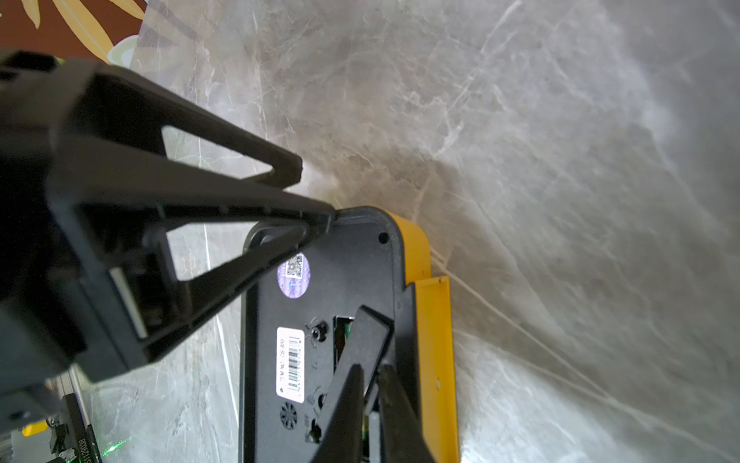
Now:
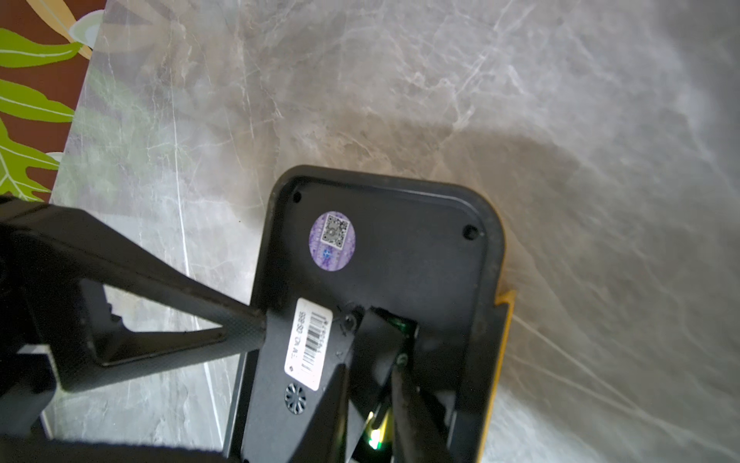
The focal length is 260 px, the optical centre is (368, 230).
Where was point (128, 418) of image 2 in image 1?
[156, 405]
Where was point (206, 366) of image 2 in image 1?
[225, 355]
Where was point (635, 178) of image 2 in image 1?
[606, 187]
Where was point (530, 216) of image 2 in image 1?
[513, 221]
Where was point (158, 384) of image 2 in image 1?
[182, 375]
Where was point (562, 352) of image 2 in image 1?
[542, 344]
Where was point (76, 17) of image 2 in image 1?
[114, 43]
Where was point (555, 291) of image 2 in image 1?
[535, 289]
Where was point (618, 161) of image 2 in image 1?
[591, 171]
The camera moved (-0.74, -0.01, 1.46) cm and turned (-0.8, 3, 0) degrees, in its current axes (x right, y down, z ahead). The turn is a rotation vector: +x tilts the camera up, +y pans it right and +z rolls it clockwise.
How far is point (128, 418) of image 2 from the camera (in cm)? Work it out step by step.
Same point in image 1: (156, 405)
Lens distortion: small, but non-square pixels can throw off triangulation
Depth by eye ~ 23.8 cm
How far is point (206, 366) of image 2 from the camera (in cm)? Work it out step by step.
Same point in image 1: (225, 355)
Lens distortion: small, but non-square pixels can throw off triangulation
Depth by eye ~ 19.5 cm
